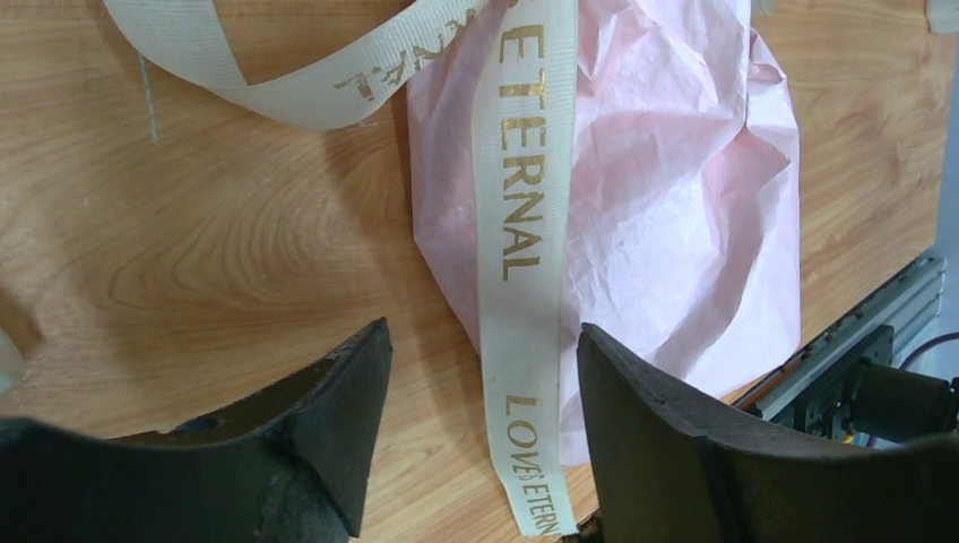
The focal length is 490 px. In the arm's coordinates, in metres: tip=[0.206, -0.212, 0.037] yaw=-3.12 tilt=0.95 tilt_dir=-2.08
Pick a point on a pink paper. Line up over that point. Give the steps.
Pink paper: at (684, 231)
Spot straight below the gripper: (483, 333)
Gap right in the image ≈ 0.053 m
Gap up in the image ≈ 0.032 m
Image right, in the arm's axes = (cos(yaw), sin(yaw)) = (cos(-3.12), sin(-3.12)) = (-1.000, -0.022)
Image up, in the arm's axes = (-sin(yaw), cos(yaw)) = (0.022, -1.000)
Move = gap right · image right + gap up · image up = 0.053 · (-1.000, -0.022) + 0.032 · (0.022, -1.000) = (-0.052, -0.033) m
Goal = tip + move = (0.206, -0.212) + (-0.052, -0.033) = (0.154, -0.245) m
Length of the move = √((-0.052)² + (-0.033)²) = 0.062 m
Lined up to begin with (within 0.02 m)? 0.062 ≥ 0.02, so no
